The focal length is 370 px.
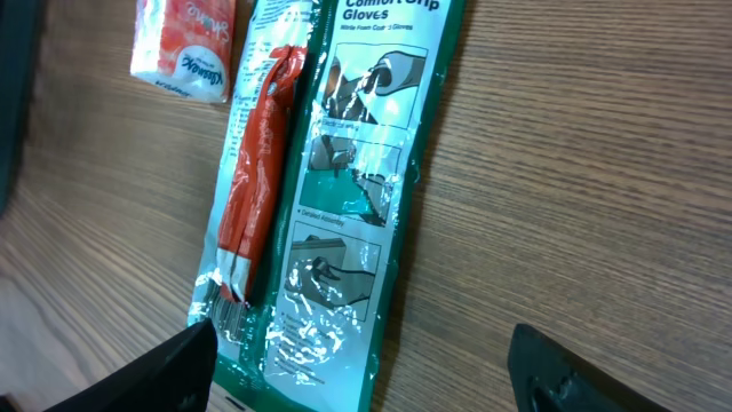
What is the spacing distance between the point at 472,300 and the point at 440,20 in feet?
0.426

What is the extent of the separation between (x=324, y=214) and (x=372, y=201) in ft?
0.092

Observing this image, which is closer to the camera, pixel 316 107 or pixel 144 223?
pixel 316 107

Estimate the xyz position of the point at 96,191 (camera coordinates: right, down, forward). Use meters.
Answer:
(-0.236, -0.012, 0.326)

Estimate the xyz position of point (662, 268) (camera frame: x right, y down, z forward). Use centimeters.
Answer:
(11.3, 2.4, 13.8)

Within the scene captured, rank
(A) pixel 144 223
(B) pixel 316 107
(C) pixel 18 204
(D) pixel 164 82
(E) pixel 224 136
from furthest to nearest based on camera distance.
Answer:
(C) pixel 18 204
(A) pixel 144 223
(E) pixel 224 136
(D) pixel 164 82
(B) pixel 316 107

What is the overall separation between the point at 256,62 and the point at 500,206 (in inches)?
6.38

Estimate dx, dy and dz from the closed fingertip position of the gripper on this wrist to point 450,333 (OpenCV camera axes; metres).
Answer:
(0.042, 0.026, 0.079)

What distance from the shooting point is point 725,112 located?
0.429 ft

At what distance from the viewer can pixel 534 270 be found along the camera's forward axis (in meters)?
0.158

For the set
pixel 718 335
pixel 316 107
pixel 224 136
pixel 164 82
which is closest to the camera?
pixel 718 335

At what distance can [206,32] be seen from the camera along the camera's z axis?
0.223 metres

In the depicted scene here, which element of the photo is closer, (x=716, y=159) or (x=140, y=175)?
(x=716, y=159)

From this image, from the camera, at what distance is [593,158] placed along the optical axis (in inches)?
5.88

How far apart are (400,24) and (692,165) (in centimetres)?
13.1

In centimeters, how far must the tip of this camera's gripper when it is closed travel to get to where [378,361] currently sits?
9.5

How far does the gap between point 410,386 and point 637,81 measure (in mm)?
166

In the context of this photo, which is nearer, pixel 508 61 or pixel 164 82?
pixel 508 61

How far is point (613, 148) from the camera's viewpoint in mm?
146

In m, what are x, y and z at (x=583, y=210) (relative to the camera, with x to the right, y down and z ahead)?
(0.090, 0.002, 0.150)

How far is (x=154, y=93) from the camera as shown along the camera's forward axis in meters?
0.290

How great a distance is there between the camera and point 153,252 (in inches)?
11.17

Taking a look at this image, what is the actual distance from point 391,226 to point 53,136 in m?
0.385

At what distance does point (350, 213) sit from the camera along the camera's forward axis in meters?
0.183

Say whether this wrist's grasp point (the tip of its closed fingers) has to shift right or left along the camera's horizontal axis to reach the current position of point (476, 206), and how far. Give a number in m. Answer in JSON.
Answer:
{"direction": "right", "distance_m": 0.053}

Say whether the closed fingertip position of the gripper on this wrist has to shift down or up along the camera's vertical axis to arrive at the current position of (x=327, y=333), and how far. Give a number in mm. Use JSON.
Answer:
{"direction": "down", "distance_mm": 31}

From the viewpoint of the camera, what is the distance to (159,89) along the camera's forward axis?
28.7 cm
